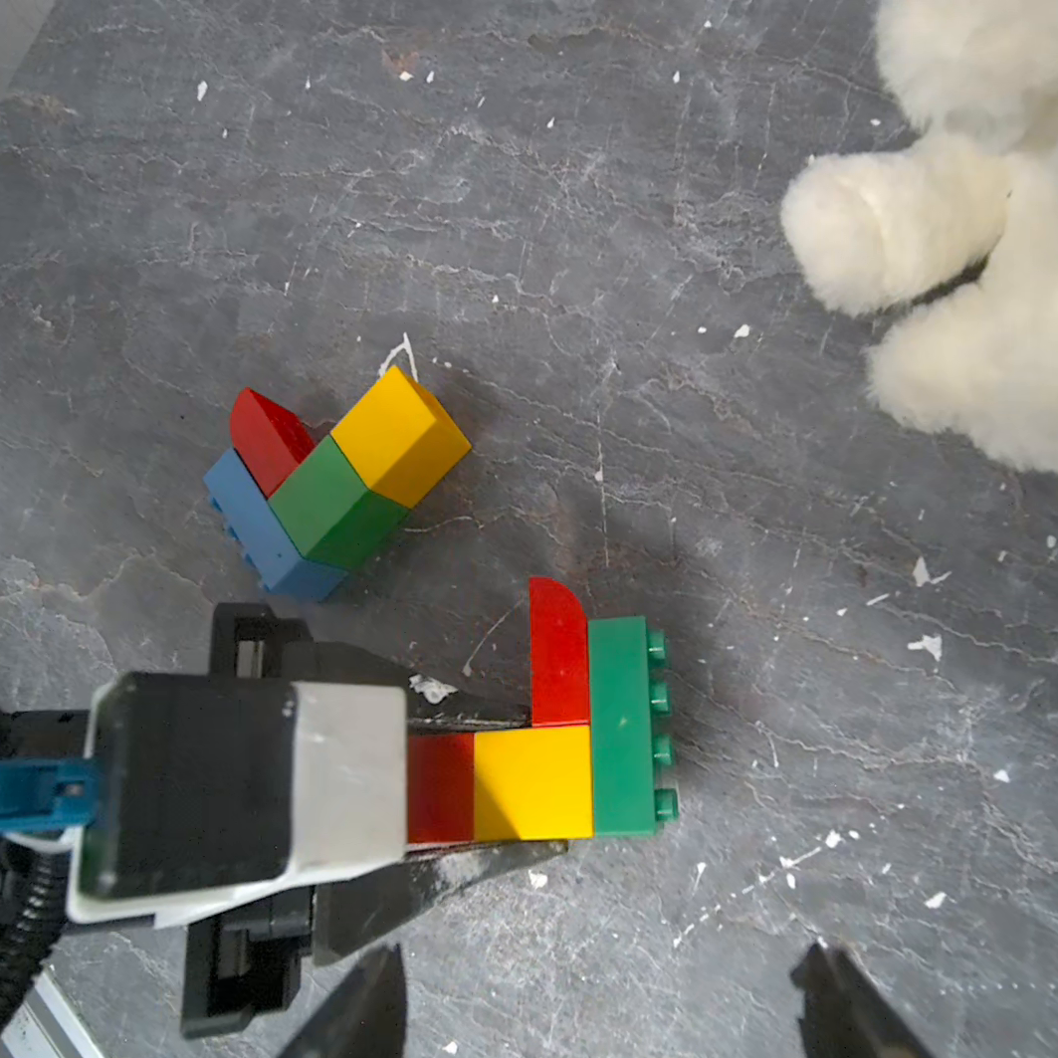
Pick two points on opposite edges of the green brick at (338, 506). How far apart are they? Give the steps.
Actual size: about 3.7 cm
Edge pixels: (298, 549), (361, 482)
Apparent size = sqrt((361 - 298)^2 + (549 - 482)^2) = 92 px
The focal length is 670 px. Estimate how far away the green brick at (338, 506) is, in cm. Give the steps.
Depth = focal length * actual size / apparent size = 670 * 3.7 / 92 = 26.9 cm
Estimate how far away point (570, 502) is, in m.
0.277
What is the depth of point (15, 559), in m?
0.358
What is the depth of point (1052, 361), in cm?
18.1
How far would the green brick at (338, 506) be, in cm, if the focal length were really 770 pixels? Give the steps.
Depth = focal length * actual size / apparent size = 770 * 3.7 / 92 = 31.0 cm
